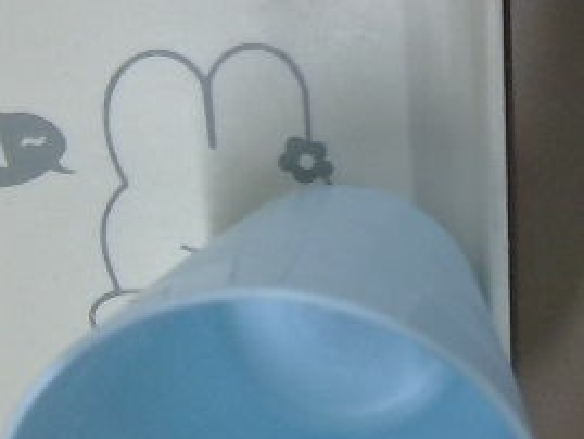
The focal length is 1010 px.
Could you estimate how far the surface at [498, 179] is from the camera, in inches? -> Approximately 7.7 inches
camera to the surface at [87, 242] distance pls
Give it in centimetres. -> Approximately 21.9 centimetres
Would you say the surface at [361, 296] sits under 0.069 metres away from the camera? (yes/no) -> No
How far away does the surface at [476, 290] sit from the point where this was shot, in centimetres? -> Approximately 18.9 centimetres
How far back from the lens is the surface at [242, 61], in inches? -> Approximately 7.9 inches
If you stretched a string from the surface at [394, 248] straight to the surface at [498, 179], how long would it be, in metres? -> Approximately 0.039 metres
